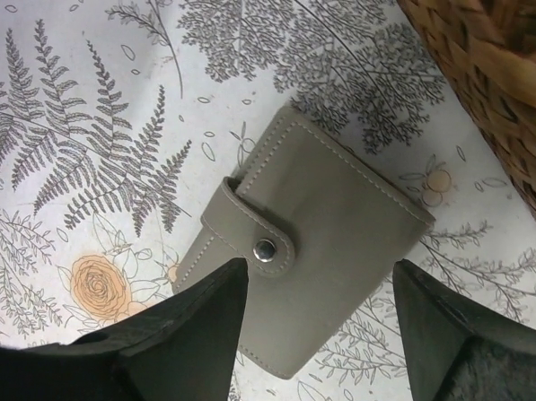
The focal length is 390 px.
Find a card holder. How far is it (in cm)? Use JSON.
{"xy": [305, 214], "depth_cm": 15.9}
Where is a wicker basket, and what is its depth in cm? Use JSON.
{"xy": [498, 42], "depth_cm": 7.9}
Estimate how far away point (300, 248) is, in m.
0.163
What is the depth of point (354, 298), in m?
0.171
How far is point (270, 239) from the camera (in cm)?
15.9
